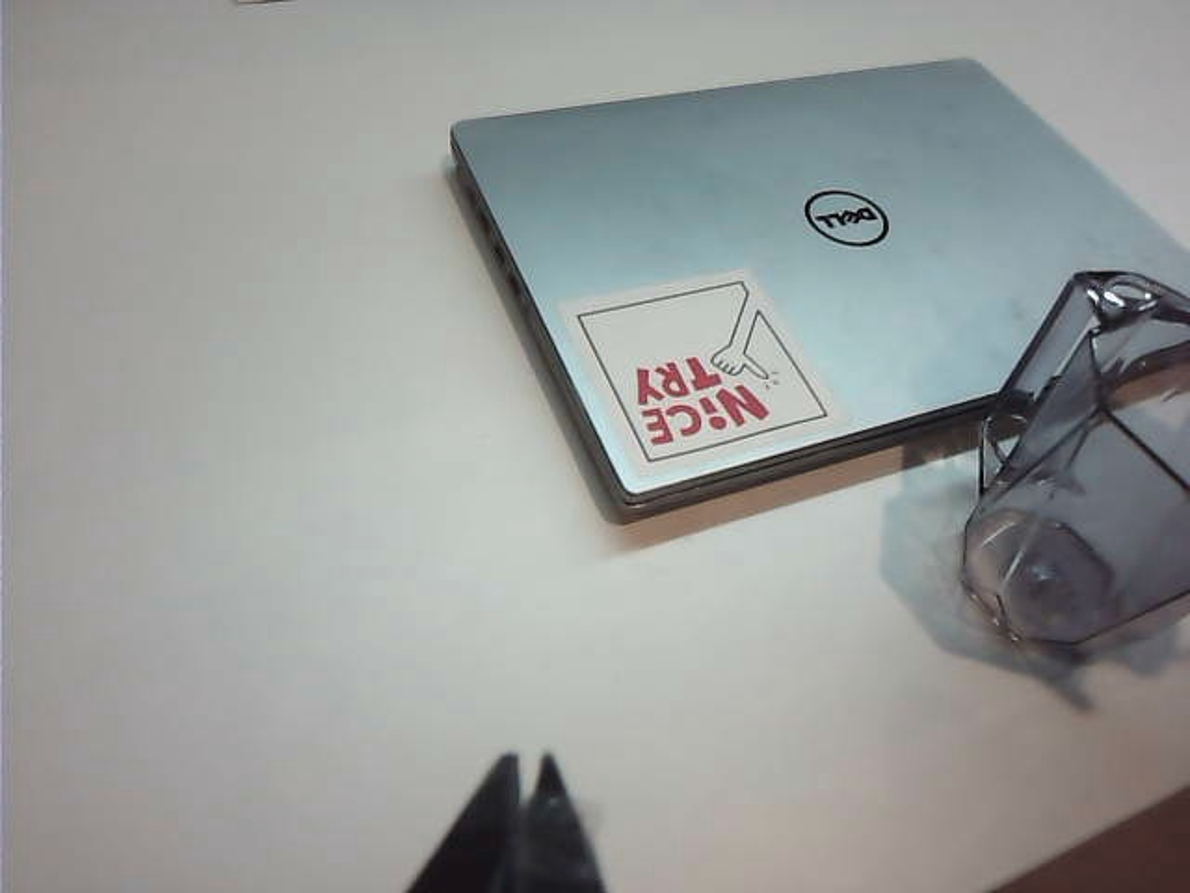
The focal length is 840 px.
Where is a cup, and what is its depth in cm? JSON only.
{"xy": [1079, 484], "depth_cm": 25.5}
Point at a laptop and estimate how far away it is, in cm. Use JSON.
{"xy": [781, 224], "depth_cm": 39.4}
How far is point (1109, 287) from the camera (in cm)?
26.9
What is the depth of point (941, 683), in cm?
28.7
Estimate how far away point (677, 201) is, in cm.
39.4
